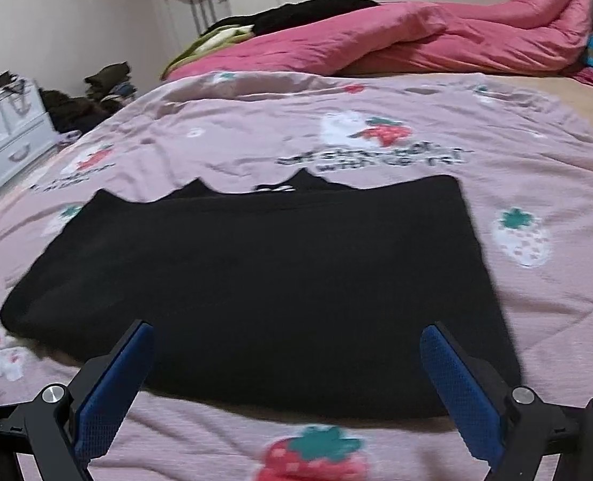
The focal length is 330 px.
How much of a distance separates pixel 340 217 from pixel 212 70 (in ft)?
2.508

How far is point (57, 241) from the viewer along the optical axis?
0.310 meters

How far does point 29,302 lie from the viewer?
243 millimetres

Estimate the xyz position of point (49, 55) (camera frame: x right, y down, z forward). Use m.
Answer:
(-1.702, -1.270, 1.507)

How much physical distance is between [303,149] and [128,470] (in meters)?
0.420

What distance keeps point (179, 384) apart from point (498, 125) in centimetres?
52.9

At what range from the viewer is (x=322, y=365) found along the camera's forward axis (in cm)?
17.3

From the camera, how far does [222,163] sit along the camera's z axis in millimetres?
446

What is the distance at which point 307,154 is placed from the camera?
432 millimetres

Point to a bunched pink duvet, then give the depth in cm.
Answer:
[425,38], 79.7 cm

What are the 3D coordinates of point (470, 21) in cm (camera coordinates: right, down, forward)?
(57.5, -70.9, 78.2)

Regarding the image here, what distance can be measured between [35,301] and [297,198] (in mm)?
289

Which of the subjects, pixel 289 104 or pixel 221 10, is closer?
pixel 289 104

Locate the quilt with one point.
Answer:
(585, 311)

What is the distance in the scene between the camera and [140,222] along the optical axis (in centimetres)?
33.8

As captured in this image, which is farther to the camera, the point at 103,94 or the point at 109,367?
the point at 103,94

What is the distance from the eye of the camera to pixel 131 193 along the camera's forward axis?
42.3 centimetres

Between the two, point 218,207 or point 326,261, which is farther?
point 218,207

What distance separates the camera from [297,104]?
2.031 ft
